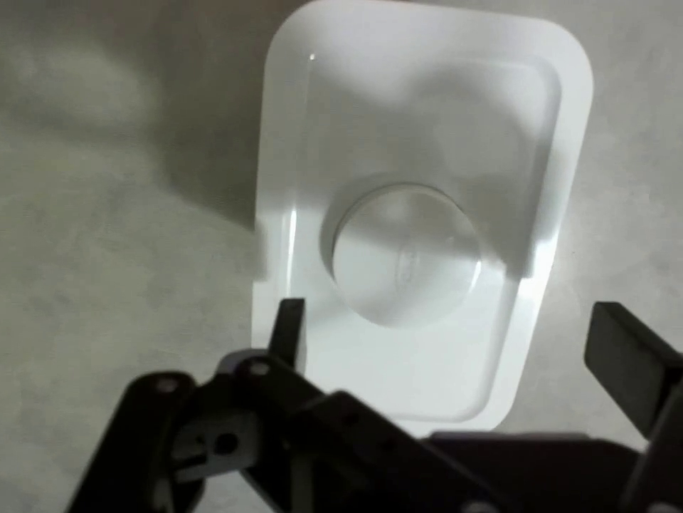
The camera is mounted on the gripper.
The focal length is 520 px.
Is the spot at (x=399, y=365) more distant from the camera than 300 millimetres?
no
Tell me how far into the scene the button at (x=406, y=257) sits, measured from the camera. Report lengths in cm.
18.2 centimetres
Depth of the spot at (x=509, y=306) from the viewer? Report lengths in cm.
20.0 centimetres
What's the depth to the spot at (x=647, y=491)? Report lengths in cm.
7.1 centimetres
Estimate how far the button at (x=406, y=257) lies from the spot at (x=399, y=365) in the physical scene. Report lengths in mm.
52 millimetres
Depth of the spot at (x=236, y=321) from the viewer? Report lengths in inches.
14.9 inches
